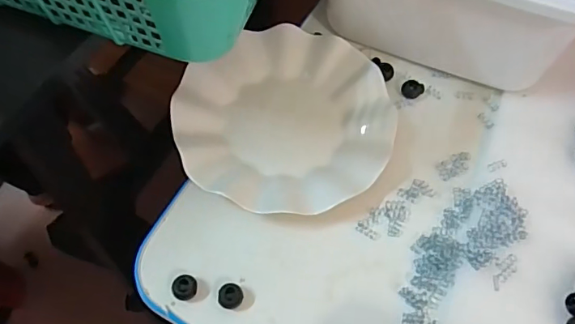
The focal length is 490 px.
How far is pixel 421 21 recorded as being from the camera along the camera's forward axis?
0.420 m

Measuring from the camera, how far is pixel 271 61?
45.2cm

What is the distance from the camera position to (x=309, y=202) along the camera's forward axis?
1.239 ft

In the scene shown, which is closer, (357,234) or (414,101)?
(357,234)

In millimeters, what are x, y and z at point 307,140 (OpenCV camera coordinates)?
(17, -19, 424)

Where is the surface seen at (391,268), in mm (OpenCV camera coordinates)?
(79, 81, 373)

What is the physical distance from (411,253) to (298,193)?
0.324 feet

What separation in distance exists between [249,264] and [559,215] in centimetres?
25.1

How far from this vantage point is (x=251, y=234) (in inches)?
14.84

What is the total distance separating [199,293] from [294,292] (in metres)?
0.069

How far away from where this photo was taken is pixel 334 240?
38.0cm

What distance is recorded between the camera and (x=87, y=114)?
492mm

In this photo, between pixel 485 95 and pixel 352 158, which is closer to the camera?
pixel 352 158

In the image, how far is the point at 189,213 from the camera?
1.246 feet

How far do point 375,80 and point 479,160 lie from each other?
11.4 cm

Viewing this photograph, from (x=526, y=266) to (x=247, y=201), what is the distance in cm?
21.6

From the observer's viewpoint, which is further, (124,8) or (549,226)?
(549,226)

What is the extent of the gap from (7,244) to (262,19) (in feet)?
2.976

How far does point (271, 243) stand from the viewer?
37.5 cm

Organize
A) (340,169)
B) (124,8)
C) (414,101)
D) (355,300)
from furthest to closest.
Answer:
(414,101)
(340,169)
(355,300)
(124,8)

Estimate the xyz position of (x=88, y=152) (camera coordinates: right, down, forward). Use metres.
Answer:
(-0.203, -0.010, 0.500)

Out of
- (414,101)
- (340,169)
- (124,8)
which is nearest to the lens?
(124,8)

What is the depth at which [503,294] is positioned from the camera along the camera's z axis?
1.179ft
